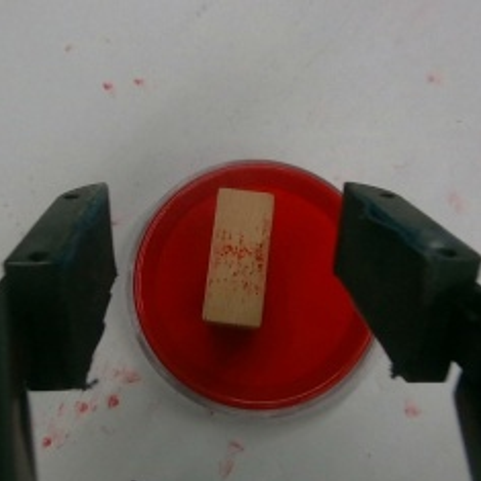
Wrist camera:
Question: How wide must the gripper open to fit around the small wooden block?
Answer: 15 millimetres

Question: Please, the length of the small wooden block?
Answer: 35 millimetres

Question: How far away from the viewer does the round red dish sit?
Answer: 135 millimetres

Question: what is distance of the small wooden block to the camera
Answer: 114 millimetres

